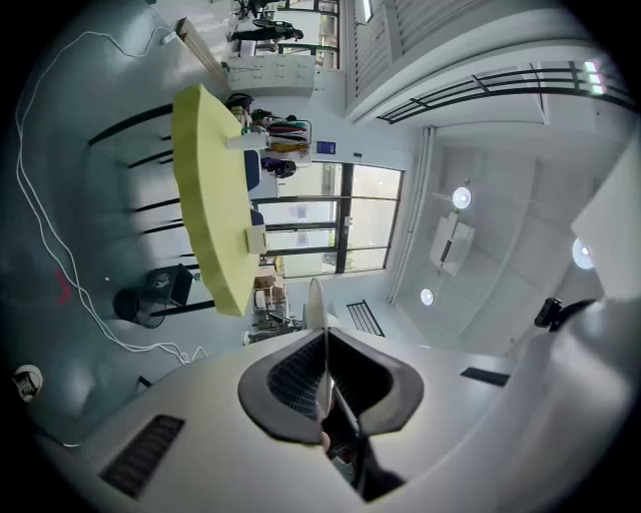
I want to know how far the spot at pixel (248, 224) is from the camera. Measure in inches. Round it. 44in.
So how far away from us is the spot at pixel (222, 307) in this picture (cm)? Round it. 74cm.
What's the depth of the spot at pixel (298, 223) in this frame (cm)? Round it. 426cm.
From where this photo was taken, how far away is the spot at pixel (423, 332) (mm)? 4655mm.
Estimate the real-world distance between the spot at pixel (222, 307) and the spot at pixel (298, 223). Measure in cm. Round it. 371cm.
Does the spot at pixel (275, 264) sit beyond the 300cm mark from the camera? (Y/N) Y.
